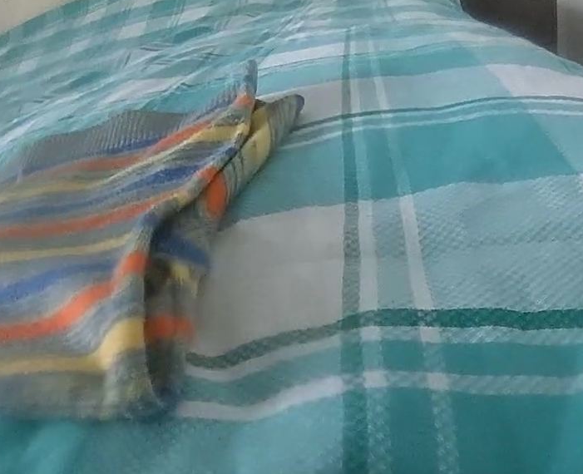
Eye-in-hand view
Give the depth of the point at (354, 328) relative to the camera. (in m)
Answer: ~0.147m
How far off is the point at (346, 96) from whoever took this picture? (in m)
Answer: ~0.322m
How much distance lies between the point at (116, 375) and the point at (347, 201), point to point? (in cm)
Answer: ~11.8cm
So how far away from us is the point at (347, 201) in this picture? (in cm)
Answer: ~21.1cm
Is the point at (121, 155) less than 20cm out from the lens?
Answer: No
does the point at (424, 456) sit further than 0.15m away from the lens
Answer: No
